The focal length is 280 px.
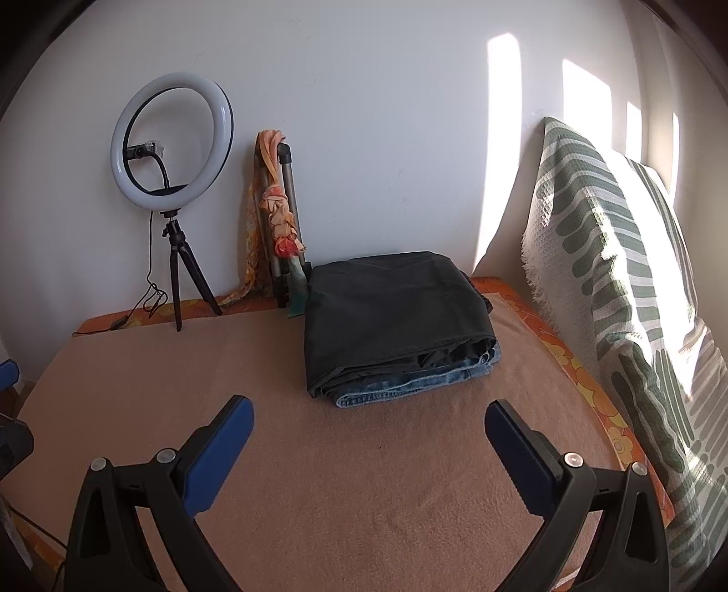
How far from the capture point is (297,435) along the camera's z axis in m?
0.296

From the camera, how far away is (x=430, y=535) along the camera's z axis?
20.2 centimetres

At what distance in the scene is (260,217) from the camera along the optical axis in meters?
0.448

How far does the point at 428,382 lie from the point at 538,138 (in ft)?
1.936

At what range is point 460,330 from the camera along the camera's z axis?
32.5 centimetres

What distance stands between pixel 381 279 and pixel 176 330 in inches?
15.29

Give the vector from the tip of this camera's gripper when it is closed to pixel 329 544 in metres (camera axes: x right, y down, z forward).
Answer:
(-0.035, 0.179, 0.065)

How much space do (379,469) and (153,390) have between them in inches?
13.44

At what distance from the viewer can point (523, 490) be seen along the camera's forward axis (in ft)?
0.228

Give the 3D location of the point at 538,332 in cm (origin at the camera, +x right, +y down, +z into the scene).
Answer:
(33.3, 3.7, 47.0)

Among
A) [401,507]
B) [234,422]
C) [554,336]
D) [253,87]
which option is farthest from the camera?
[554,336]

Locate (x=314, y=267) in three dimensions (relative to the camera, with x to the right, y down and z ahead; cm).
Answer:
(-10.5, -9.3, 55.8)

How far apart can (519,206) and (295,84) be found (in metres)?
0.545

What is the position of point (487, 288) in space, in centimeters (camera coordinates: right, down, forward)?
(28.3, -5.8, 60.8)

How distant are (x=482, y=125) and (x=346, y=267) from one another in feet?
1.313

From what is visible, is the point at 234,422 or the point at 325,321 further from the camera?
the point at 325,321

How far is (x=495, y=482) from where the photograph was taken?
9.66 inches

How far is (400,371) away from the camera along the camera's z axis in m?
0.315

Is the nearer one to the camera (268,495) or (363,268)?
(268,495)

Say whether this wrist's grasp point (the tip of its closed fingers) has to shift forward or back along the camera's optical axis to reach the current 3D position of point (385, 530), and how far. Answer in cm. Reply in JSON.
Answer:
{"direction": "forward", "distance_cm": 8.0}

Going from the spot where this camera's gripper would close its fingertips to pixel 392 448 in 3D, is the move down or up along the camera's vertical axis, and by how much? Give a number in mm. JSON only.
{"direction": "down", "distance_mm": 114}

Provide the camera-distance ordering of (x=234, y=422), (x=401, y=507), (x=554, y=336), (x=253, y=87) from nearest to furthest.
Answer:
1. (x=234, y=422)
2. (x=401, y=507)
3. (x=253, y=87)
4. (x=554, y=336)

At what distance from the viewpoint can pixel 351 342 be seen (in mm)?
335

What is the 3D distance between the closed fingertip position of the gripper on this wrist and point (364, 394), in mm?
221

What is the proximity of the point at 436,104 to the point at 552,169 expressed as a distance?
28.1cm

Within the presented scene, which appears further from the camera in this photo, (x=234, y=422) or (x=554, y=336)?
(x=554, y=336)

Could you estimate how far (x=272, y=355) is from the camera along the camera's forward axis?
1.333 feet
